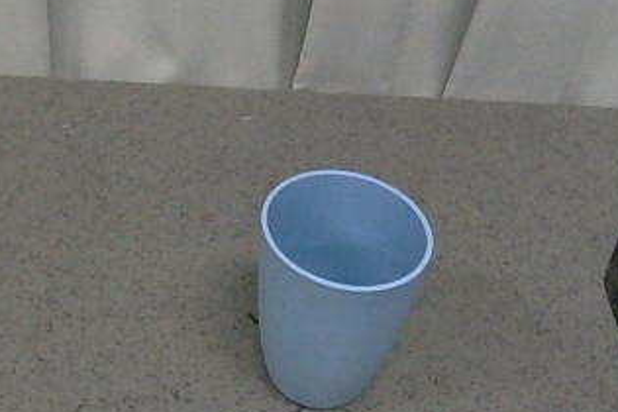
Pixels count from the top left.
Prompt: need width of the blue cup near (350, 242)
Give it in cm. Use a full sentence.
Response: The true width of the blue cup near (350, 242) is 7.3 centimetres.

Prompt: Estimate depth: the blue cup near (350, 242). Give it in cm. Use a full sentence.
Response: The distance from the camera to the blue cup near (350, 242) is 40.9 centimetres.

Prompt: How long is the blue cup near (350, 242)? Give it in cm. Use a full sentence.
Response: The object referred to as the blue cup near (350, 242) is roughly 11.4 centimetres long.

